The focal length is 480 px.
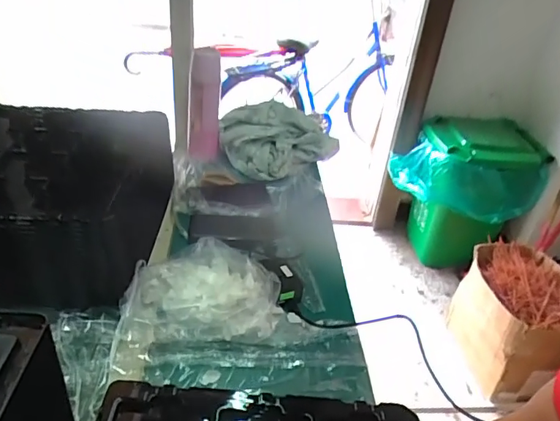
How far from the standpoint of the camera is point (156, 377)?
60.1 centimetres

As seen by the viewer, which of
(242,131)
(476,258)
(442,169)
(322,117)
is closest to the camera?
(242,131)

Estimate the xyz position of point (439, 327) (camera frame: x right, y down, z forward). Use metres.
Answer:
(0.606, 0.443, 1.826)

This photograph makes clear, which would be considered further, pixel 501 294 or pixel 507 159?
pixel 507 159

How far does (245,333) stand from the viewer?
638 millimetres

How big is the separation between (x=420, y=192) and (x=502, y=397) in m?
0.818

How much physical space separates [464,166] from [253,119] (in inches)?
45.70

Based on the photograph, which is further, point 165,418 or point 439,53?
point 439,53

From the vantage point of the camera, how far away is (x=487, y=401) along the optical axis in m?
1.519

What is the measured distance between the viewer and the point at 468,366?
6.004 ft

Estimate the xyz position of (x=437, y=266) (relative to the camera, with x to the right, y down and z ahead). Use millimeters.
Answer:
(689, 242, 2099)

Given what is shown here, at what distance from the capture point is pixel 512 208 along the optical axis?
1837mm

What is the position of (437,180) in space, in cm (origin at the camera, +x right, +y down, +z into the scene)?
(62.3, -11.8, 190.5)

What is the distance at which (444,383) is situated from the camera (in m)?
1.849

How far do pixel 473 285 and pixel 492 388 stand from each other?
1.170 ft

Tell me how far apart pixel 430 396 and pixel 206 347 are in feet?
3.722

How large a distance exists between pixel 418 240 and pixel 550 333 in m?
0.763

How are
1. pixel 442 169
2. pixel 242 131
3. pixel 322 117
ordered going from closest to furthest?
pixel 242 131, pixel 442 169, pixel 322 117

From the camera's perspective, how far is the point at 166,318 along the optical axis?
0.640 metres

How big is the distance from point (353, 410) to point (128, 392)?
24.2cm

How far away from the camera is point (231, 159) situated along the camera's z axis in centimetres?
102.6

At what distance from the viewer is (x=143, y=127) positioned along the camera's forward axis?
832mm

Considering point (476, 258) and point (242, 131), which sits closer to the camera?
point (242, 131)
